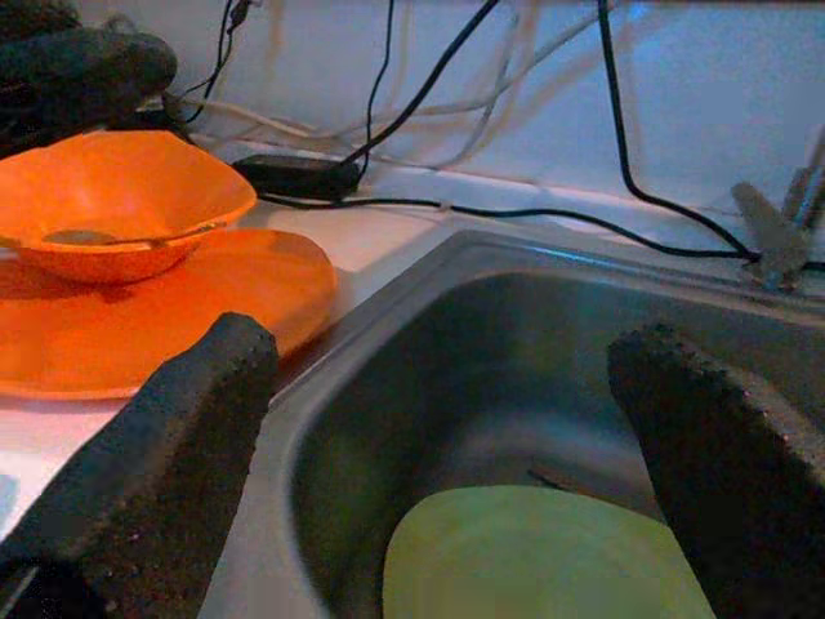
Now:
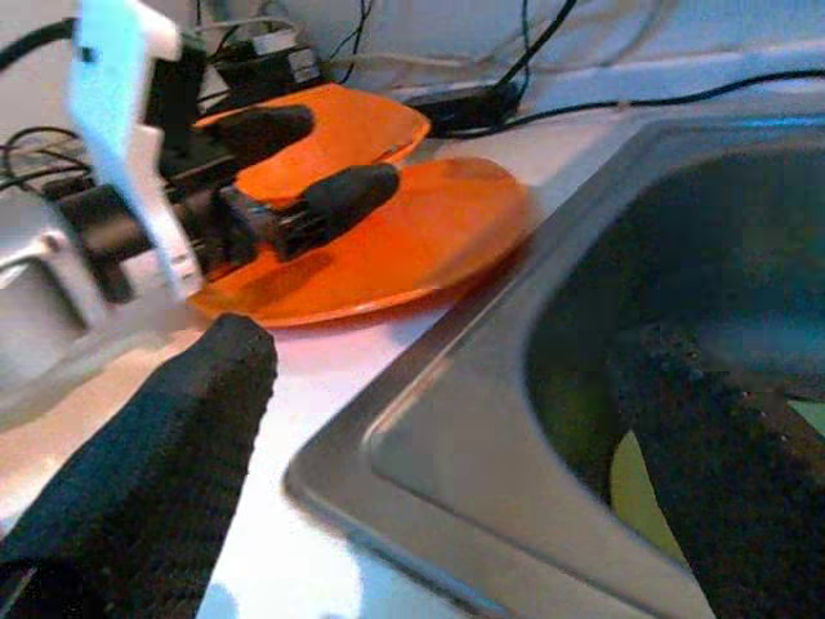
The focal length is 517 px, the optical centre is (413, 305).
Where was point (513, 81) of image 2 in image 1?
[356, 163]
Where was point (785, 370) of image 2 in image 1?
[543, 460]
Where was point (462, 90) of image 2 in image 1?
[307, 160]
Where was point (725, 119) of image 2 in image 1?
[518, 240]
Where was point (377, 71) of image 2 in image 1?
[226, 118]
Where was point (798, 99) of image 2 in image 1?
[572, 235]
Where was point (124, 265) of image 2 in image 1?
out of view
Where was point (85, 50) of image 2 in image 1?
out of view
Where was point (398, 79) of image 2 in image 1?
[247, 132]
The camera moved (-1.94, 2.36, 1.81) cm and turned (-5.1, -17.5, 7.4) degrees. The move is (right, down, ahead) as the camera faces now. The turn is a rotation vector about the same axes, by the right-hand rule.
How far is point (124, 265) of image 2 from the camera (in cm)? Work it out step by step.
Same point in image 1: out of view, so can't triangulate
Estimated depth ~ 20.6 cm
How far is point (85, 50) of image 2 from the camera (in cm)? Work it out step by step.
Same point in image 1: out of view, so can't triangulate
Estimated depth ~ 18.0 cm
